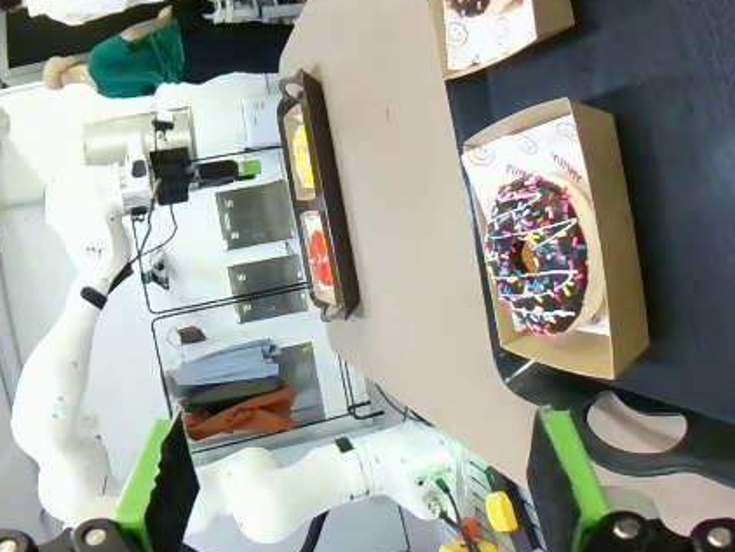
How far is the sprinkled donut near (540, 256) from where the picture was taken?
341 mm
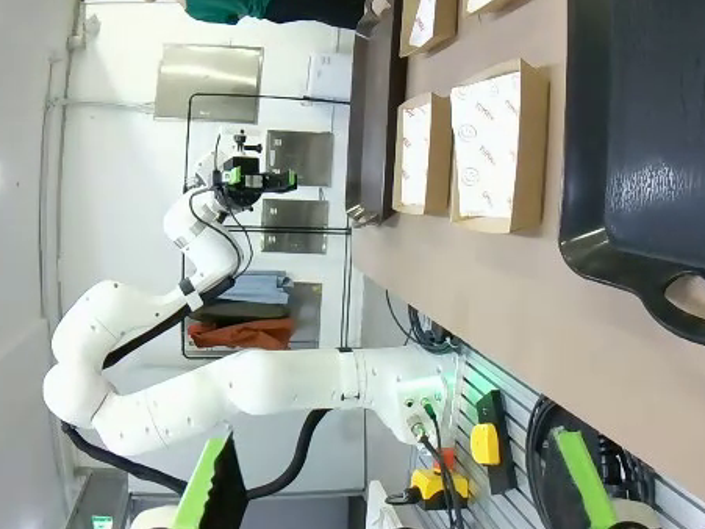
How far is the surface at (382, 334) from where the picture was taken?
4025 mm
